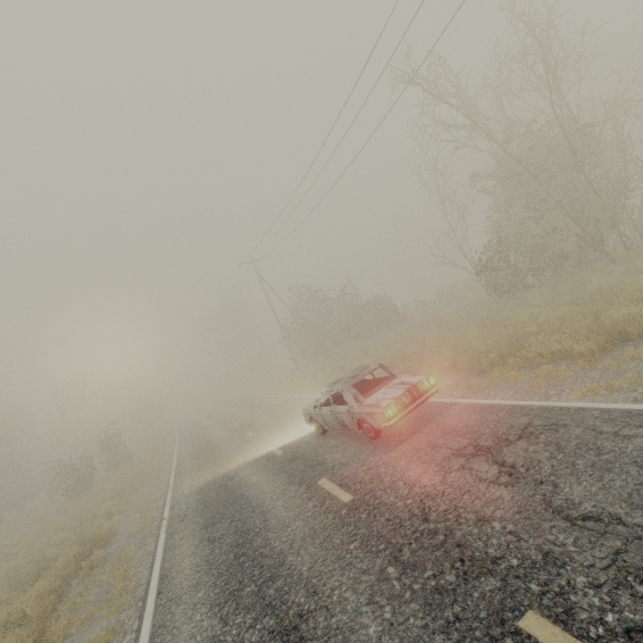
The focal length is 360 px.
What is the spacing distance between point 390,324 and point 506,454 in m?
25.7

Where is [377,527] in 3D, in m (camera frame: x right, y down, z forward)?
(0.78, 2.89, 5.24)

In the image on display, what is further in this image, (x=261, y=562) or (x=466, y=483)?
(x=261, y=562)

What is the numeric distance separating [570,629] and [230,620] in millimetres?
4062

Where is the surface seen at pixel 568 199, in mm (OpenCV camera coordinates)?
(10545, -5225, 15691)

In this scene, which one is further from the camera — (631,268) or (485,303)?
(485,303)

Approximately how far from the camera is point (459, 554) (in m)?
4.08

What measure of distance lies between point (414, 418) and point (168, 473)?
1449cm

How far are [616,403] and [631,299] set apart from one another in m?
4.58

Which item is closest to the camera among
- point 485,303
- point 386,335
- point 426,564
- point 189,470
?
point 426,564

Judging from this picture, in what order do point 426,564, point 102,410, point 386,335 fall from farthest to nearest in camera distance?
1. point 102,410
2. point 386,335
3. point 426,564

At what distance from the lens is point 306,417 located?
11.1 meters

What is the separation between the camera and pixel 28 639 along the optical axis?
22.6 feet

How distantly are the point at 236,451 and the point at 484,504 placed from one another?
11.3 m

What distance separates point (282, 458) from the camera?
34.4ft

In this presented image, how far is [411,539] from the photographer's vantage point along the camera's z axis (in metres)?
4.68

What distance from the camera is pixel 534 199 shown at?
15538mm

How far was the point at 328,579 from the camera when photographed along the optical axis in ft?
15.5

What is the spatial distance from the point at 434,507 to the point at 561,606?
2.06 metres

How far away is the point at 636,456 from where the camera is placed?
432cm

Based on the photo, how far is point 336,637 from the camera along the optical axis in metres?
3.83

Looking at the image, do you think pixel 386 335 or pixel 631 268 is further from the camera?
pixel 386 335
